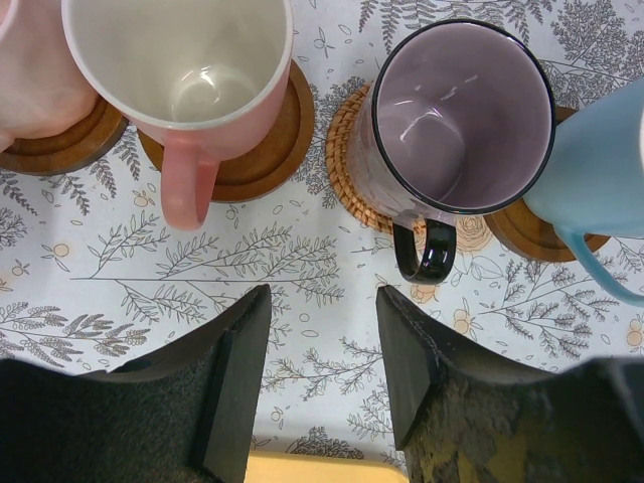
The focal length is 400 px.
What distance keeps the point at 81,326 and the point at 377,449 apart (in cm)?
20.7

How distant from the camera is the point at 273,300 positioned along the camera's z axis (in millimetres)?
256

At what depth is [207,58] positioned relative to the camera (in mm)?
232

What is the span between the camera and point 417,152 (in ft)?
0.85

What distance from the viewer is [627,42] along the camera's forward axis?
29.4cm

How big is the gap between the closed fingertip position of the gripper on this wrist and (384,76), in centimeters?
9.9

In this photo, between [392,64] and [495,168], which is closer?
[392,64]

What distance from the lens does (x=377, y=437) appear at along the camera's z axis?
265 millimetres

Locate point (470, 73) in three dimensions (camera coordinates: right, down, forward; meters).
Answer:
(0.077, -0.091, 0.207)

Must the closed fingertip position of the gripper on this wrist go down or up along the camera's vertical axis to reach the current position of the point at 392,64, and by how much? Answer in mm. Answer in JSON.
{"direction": "up", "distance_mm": 99}

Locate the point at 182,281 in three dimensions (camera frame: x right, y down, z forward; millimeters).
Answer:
(-90, 22, 249)

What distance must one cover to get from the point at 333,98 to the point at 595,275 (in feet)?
0.63

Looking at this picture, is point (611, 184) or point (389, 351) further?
point (611, 184)

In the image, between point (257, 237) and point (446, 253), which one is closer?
point (446, 253)

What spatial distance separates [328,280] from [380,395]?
3.40 inches

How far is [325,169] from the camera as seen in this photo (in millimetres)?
261

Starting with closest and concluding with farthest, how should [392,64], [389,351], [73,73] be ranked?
[389,351], [392,64], [73,73]

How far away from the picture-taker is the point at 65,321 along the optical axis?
0.24 m

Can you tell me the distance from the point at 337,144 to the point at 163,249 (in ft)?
0.42

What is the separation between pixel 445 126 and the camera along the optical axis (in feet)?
0.84

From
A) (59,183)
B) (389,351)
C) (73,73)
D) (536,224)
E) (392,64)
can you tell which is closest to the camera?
(389,351)

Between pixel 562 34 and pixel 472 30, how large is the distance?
161 millimetres

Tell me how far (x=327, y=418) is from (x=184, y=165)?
0.19 m

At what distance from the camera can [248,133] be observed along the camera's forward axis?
17.2 cm

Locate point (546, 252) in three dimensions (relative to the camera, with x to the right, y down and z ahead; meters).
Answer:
(0.152, 0.004, 0.269)

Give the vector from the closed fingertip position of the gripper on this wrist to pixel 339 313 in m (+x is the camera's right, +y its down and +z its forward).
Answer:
(0.010, 0.026, 0.113)

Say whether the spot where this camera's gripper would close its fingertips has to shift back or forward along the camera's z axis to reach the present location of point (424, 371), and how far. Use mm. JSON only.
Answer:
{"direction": "back", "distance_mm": 71}
